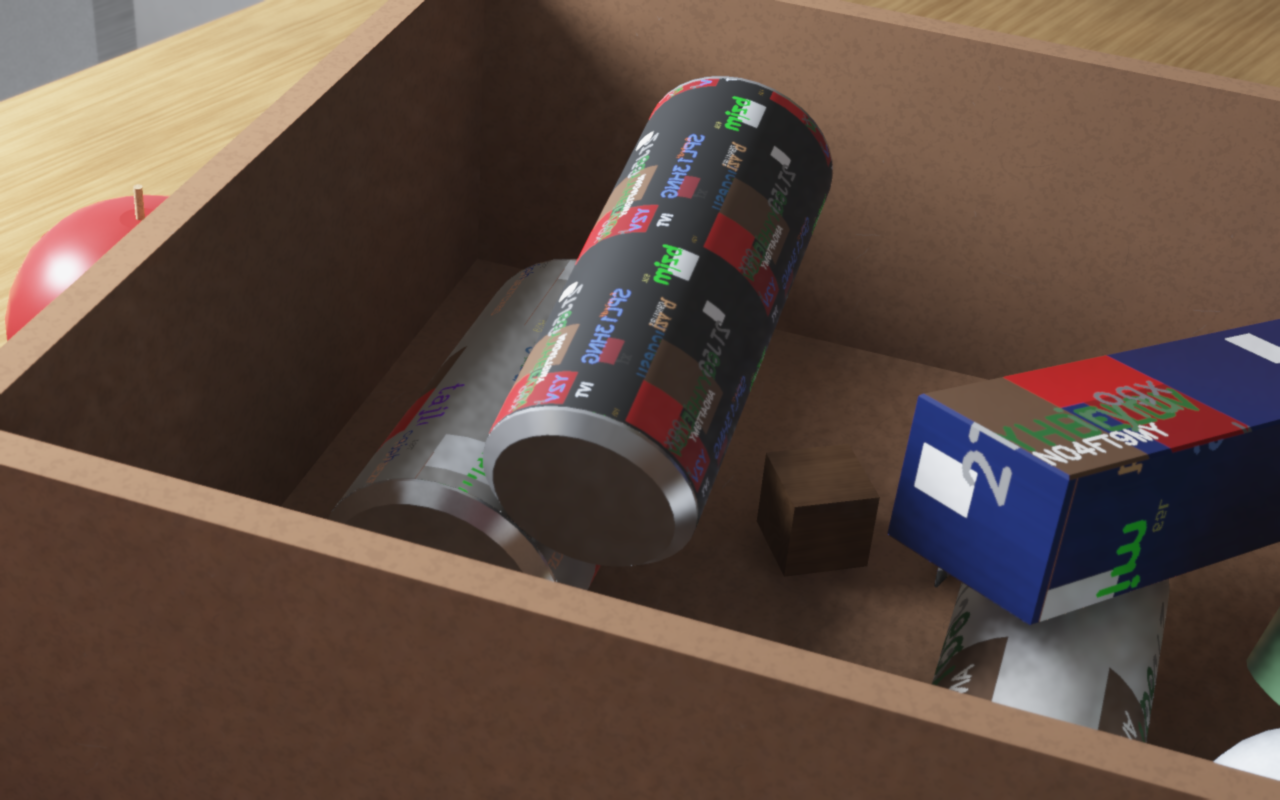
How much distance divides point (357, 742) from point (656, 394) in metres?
0.105

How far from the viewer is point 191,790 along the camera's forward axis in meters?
0.421

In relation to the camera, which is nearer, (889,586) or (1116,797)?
(1116,797)

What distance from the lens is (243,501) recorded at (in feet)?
1.245

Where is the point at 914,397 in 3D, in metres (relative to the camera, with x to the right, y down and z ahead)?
(0.089, -0.001, 0.633)

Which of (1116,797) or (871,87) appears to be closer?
(1116,797)

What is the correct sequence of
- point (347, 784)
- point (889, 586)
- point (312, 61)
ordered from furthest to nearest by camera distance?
point (312, 61) > point (889, 586) > point (347, 784)

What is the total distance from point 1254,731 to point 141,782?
287mm

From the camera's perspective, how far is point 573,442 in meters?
0.436

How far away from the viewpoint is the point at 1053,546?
0.431 m

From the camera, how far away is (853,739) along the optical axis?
1.154 ft

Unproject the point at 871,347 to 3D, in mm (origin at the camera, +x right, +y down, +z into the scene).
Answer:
(78, -18, 652)

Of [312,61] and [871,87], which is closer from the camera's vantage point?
[871,87]

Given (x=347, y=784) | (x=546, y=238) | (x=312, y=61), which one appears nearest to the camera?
(x=347, y=784)

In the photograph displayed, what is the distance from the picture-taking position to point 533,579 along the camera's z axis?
0.367m

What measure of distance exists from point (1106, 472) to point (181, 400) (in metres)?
0.225

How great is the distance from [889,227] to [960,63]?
0.203 feet

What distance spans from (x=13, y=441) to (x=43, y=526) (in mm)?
18

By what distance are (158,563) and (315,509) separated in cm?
17.9

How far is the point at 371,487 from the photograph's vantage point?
47.7 centimetres

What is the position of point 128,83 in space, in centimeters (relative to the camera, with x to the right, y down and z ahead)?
(-20.5, -12.7, 77.8)

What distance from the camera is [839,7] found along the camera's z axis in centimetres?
59.4

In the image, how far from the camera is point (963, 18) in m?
0.891
